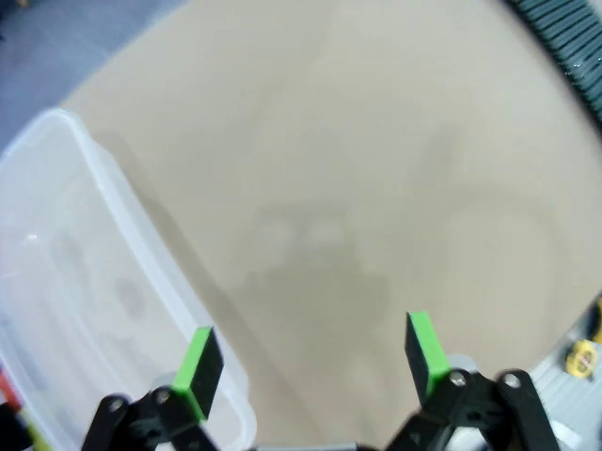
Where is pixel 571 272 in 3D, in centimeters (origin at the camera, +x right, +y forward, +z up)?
(31.9, 31.0, -4.9)

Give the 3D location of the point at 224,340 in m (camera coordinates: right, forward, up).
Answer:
(-0.075, 0.316, -0.108)

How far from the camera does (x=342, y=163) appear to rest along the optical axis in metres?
0.320

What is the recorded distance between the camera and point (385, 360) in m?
0.313

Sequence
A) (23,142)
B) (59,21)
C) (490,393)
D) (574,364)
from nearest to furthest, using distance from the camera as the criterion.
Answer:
(490,393)
(23,142)
(574,364)
(59,21)

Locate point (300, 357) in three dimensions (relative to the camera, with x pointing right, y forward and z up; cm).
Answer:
(0.0, 31.5, -12.3)

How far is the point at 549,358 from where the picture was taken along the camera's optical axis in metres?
0.438

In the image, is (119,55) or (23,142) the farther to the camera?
(119,55)

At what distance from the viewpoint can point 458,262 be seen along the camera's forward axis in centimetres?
31.5

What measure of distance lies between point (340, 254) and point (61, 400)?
1.283ft

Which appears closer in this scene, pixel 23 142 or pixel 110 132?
pixel 23 142

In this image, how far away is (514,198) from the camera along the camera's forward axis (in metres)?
0.315

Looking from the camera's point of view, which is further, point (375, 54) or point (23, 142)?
point (375, 54)

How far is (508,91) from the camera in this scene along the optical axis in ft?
1.043

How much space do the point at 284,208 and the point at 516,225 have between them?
24.6 centimetres

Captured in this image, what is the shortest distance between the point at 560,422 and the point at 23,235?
91.3 centimetres

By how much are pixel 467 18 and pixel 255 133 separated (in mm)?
296

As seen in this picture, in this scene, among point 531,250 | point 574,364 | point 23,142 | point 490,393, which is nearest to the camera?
point 490,393

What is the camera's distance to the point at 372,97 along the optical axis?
32.2 cm

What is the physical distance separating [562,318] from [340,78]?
14.73 inches

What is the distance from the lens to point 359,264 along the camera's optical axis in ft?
1.040

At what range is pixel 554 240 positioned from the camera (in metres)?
0.312

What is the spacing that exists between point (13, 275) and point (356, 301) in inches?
16.43
